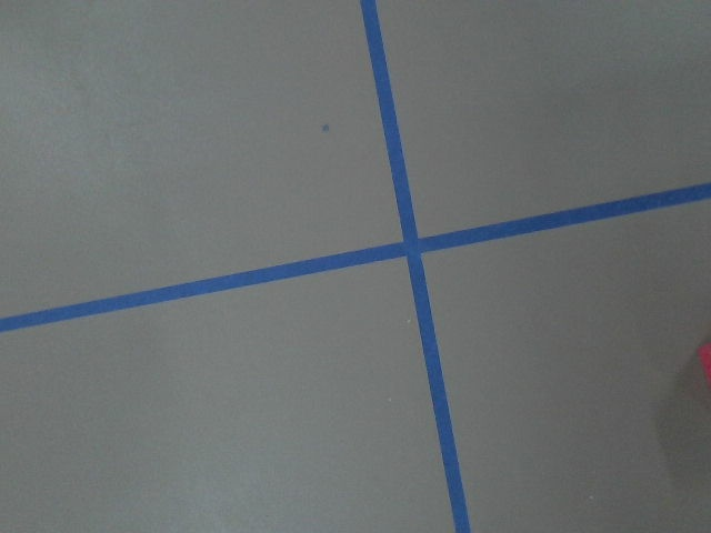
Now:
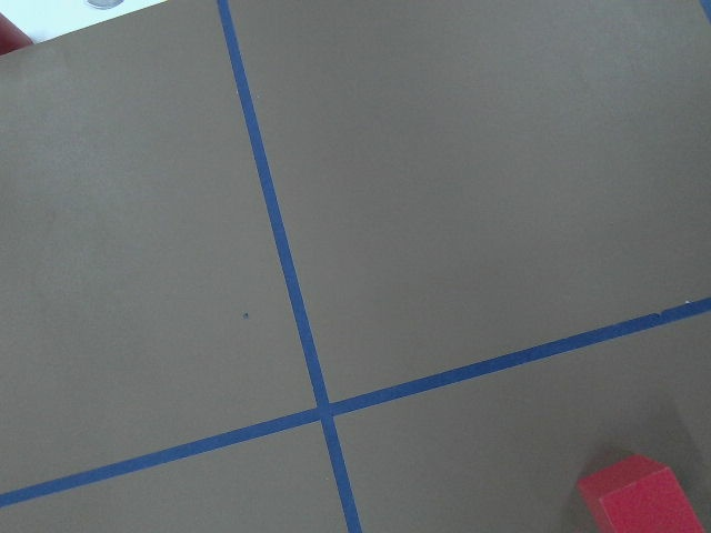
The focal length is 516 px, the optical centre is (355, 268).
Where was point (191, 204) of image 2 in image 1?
[250, 73]
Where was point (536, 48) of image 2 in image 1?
out of view
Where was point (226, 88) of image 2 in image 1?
out of view
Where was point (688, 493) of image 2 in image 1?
out of view
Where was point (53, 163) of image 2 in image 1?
[98, 19]
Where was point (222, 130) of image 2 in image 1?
out of view
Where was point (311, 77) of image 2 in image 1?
out of view
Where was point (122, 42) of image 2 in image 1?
out of view
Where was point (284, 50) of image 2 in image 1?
out of view
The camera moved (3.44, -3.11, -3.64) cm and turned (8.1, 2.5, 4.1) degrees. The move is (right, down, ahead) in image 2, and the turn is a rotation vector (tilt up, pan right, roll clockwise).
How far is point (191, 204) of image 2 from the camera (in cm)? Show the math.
In image 1: (250, 73)
Lens distortion: small
With the camera's turn undone = (250, 73) rotated by (-8.1, -2.5, -4.1) degrees = (220, 159)
Shift in y = 159 − 204 = -45 px
Pixels from centre = 159 − 268 = -109 px
Depth = (focal length × move down − pixels from centre × move ahead) / shift = (516 × (-3.11) − (-109) × (-3.64)) / (-45) = (-1604.76 − 396.76) / (-45) = -2001.52 / (-45) = 44.5 cm
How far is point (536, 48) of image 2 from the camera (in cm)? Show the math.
In image 1: out of view, so can't triangulate
Depth ≈ 44.4 cm
